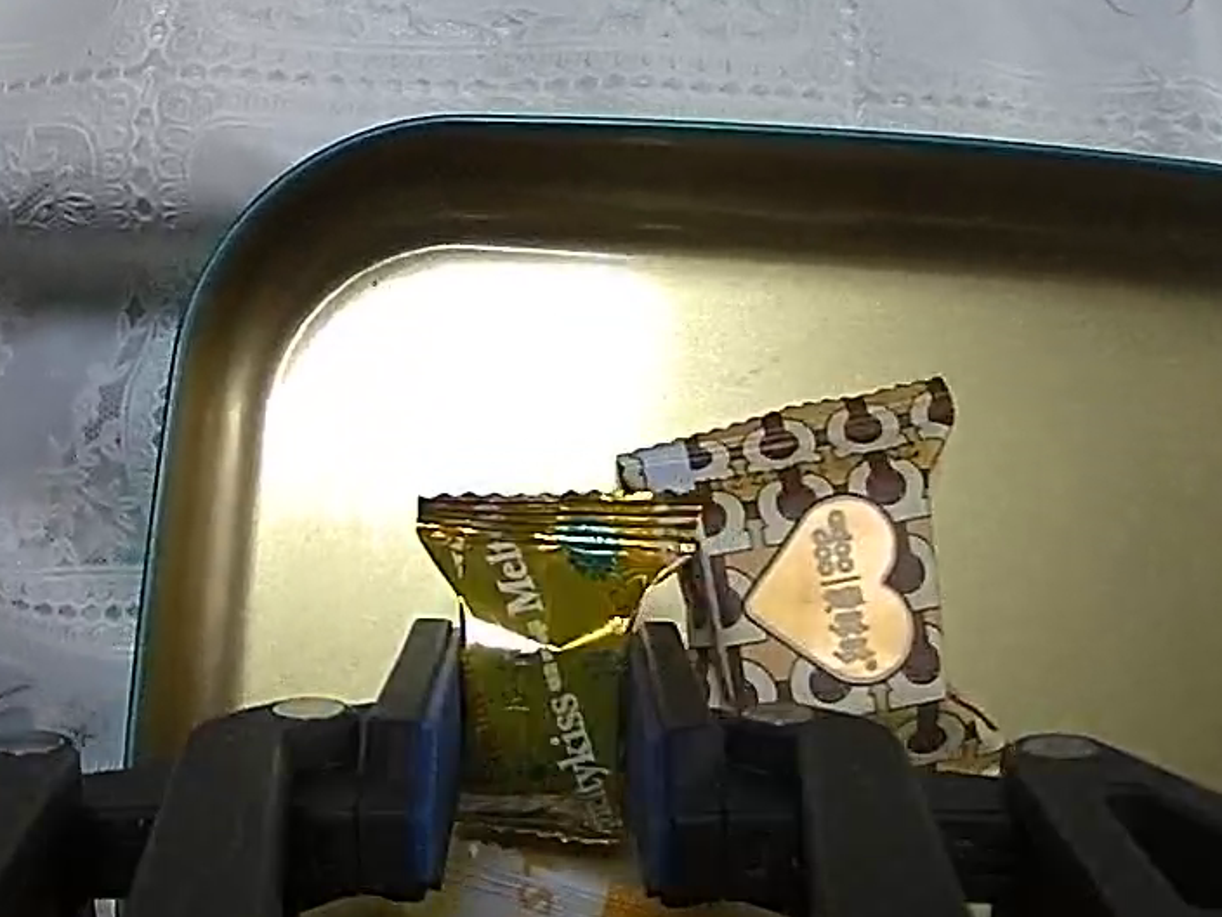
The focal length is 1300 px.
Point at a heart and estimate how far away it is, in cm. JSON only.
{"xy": [827, 594], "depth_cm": 18.3}
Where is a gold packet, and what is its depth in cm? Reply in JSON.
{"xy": [547, 579], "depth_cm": 15.7}
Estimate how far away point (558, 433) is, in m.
0.20
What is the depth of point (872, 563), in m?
0.19
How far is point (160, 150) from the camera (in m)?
0.22
